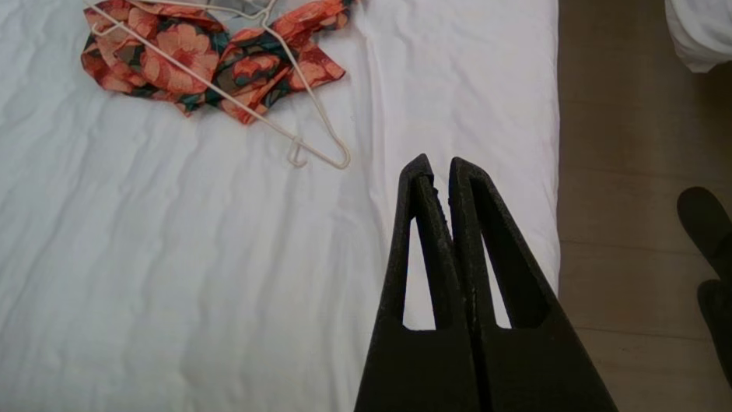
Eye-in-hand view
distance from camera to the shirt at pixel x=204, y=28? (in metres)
About 0.635 metres
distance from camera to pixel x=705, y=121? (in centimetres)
About 125.2 centimetres
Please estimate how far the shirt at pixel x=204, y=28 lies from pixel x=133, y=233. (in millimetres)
About 262 millimetres
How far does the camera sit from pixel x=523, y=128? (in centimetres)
About 60.3 centimetres
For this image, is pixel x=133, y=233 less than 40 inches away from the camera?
Yes
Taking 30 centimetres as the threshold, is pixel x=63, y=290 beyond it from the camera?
Yes
